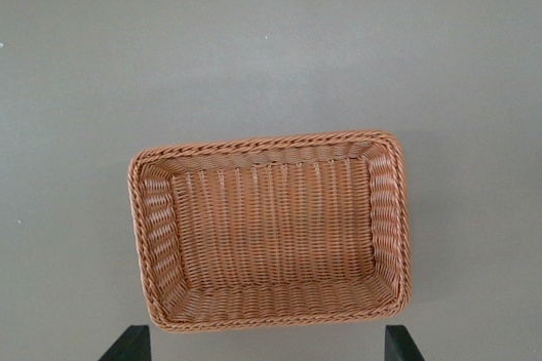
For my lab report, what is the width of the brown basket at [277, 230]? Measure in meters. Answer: 0.244 meters
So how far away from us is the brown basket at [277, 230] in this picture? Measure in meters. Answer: 0.561 meters
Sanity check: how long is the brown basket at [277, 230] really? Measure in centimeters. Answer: 34.3 centimeters
